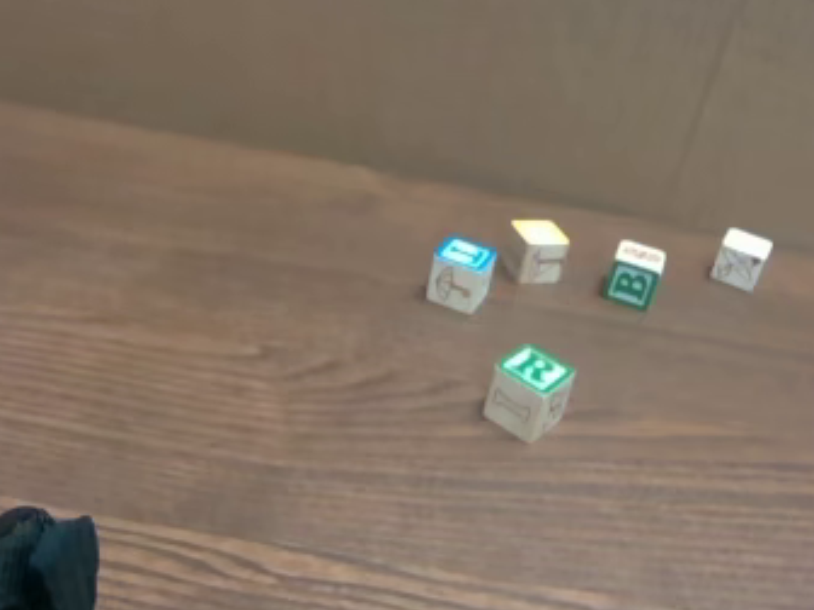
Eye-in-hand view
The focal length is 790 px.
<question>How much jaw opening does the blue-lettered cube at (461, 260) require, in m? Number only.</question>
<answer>0.035</answer>
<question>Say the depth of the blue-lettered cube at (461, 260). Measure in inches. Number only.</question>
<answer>17.7</answer>
